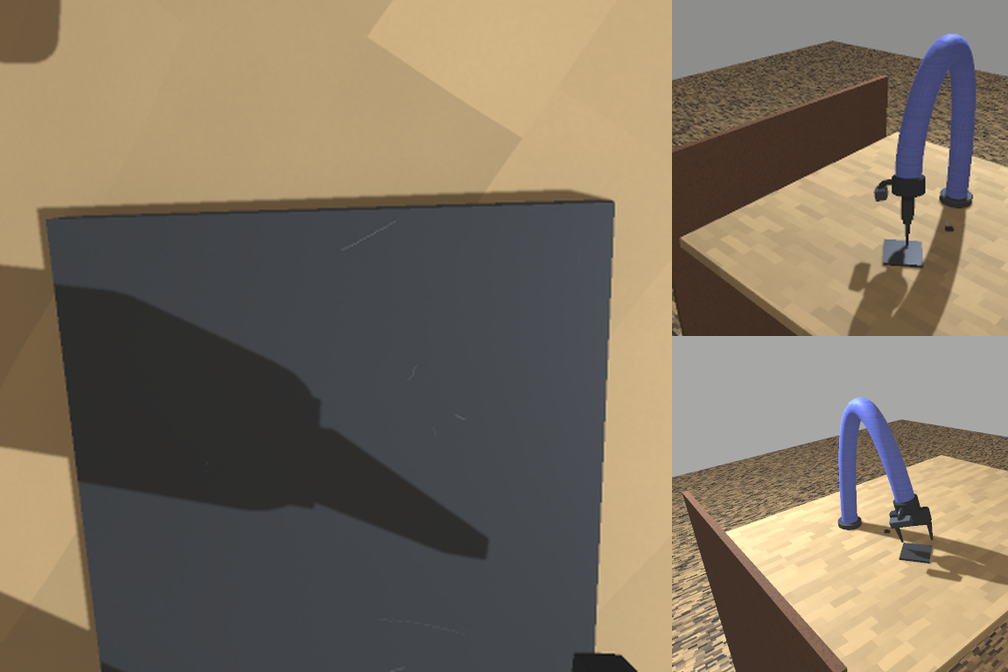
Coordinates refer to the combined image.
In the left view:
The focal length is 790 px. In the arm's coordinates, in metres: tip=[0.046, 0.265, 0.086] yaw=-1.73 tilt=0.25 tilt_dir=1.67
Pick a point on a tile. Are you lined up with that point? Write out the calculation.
Tile: pixel (344, 457)
Where the gripper would land: (306, 539)
Offset right in the picture ≈ 0.007 m
Offset up in the picture ≈ 0.016 m
Picture right, in the arm's axes = (cos(yaw), sin(yaw)) = (cos(-1.73), sin(-1.73)) = (-0.159, -0.987)
Picture up, in the arm's axes = (-sin(yaw), cos(yaw)) = (0.987, -0.159)
Move = offset right × picture right + offset up × picture up = 0.007 × (-0.159, -0.987) + 0.016 × (0.987, -0.159) = (0.015, -0.009) m
New position = tip + move = (0.046, 0.265) + (0.015, -0.009) = (0.061, 0.256) m
Distance to move = √(0.015² + (-0.009)²) = 0.017 m
Lined up (within 0.02 m)? 0.017 < 0.02, so yes
